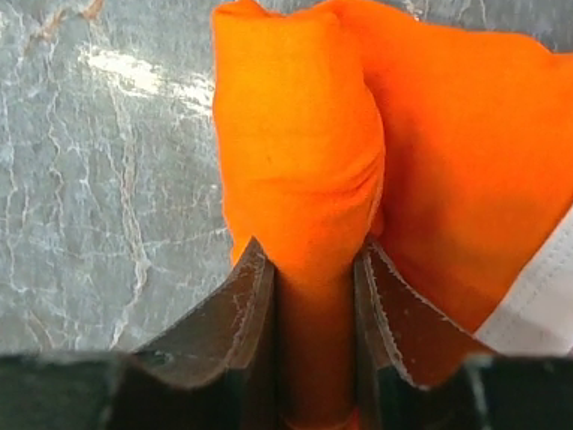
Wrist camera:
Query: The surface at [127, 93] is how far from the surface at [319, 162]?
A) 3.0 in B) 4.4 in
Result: A
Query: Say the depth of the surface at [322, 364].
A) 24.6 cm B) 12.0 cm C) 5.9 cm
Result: B
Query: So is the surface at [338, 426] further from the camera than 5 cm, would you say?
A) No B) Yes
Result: B
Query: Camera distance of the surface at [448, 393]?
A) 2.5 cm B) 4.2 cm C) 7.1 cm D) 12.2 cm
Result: B
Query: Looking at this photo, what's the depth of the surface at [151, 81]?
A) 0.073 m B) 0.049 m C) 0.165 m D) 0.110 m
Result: C
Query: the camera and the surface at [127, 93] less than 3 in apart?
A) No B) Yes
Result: A
